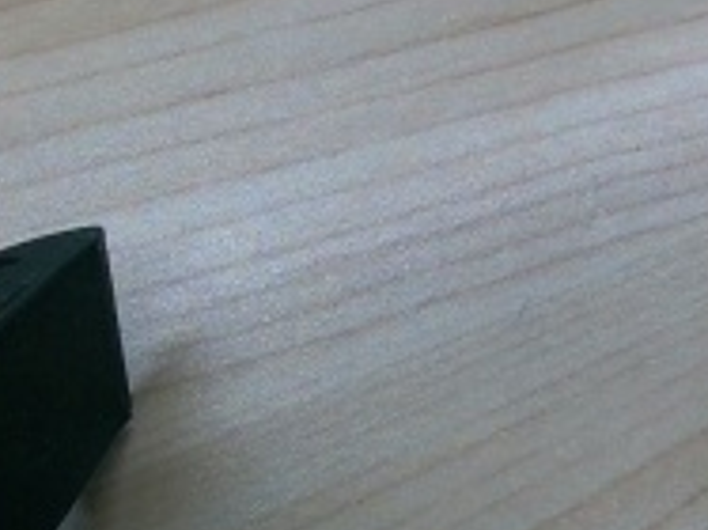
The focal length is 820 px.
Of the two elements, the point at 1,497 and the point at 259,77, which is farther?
the point at 259,77

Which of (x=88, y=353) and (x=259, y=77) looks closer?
(x=88, y=353)

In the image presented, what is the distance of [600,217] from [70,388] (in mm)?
66

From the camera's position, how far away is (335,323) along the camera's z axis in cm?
10.3

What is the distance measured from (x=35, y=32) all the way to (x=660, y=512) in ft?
0.357

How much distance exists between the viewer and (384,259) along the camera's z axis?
0.106 metres

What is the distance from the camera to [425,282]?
0.104 metres

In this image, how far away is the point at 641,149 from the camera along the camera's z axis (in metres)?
0.110

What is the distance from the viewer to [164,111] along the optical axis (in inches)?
4.67

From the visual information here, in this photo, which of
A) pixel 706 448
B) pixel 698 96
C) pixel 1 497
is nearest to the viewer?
pixel 1 497

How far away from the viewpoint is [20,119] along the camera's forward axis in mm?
120

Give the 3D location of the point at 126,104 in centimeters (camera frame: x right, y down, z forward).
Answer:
(-3.2, -2.3, 12.0)

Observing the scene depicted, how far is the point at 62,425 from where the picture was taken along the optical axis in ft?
0.256

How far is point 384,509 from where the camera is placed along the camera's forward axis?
92 mm

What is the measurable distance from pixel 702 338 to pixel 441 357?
0.106 ft

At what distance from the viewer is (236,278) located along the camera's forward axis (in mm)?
107

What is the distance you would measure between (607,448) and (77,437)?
5.7cm

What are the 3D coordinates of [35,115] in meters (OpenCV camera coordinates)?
(-0.044, -0.021, 0.120)

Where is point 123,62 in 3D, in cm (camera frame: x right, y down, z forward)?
(-3.3, -2.9, 12.3)

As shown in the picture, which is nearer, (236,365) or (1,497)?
(1,497)

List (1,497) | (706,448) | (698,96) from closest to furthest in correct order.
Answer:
(1,497), (706,448), (698,96)

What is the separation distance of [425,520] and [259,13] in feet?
0.255

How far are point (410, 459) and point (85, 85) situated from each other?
0.233 feet
